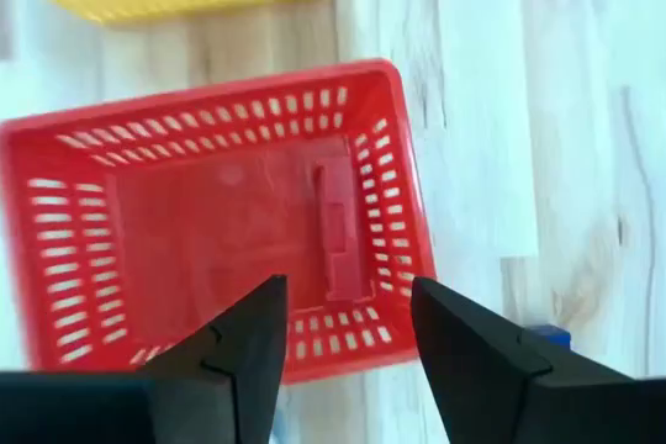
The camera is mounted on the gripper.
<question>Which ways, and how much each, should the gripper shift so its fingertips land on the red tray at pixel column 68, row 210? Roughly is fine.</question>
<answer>5 in to the left, 0 in up, 3 in forward</answer>
